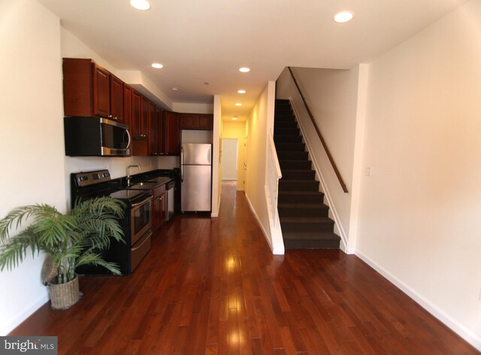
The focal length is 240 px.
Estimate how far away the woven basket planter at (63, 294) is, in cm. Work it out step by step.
Endpoints: (49, 300), (82, 293)
Actual span ≈ 28.4 cm
Span in pixels = √((82 − 49)² + (300 − 293)²) = 34 px
Depth = focal length × actual span / span in pixels = 240 × 28.4 / 34 = 200.5 cm
